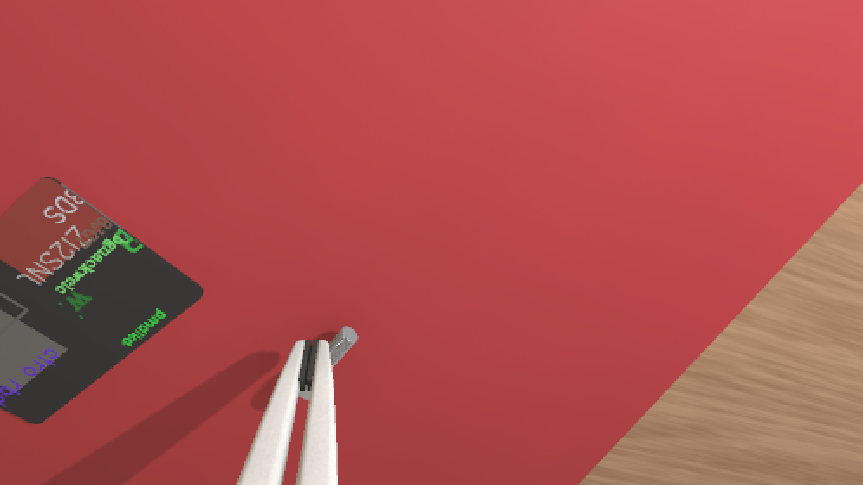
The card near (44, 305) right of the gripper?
no
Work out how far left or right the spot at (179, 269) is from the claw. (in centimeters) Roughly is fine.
My estimate is 4 cm to the left.
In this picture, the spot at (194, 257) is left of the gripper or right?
left
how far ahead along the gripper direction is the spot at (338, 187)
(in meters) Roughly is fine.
Approx. 0.01 m.
